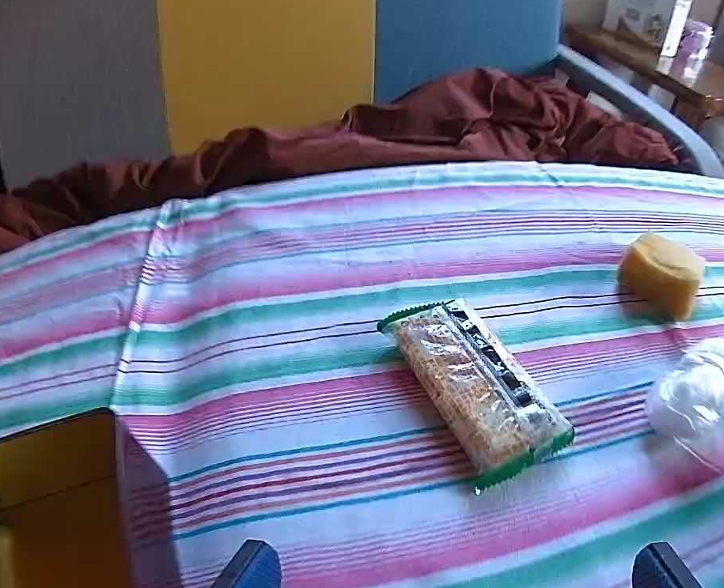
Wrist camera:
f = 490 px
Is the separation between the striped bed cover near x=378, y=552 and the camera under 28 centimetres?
yes
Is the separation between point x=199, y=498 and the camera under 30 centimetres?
yes
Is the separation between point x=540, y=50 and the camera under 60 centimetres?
no
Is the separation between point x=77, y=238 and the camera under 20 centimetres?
no
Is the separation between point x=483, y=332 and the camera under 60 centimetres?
yes
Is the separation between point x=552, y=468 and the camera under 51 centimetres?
yes
